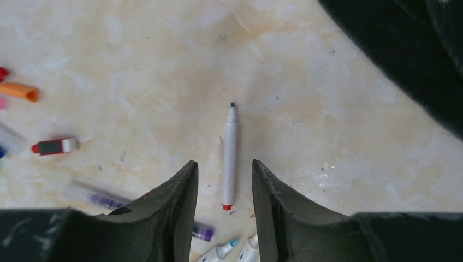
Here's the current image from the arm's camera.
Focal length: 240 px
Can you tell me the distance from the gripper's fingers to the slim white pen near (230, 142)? 47 millimeters.
